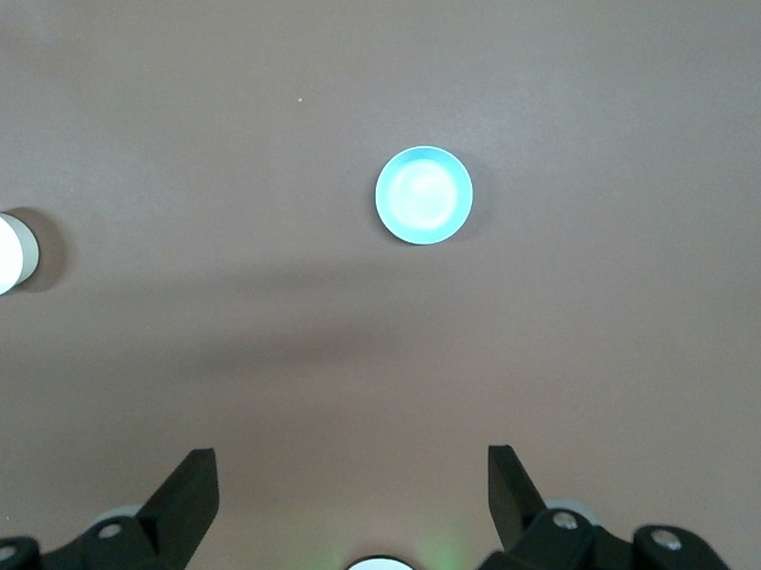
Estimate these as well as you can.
Is the blue bowl's width bigger than 20 cm?
Answer:
No
I want to know how far the blue bowl is from the camera.
Answer:
60.6 cm
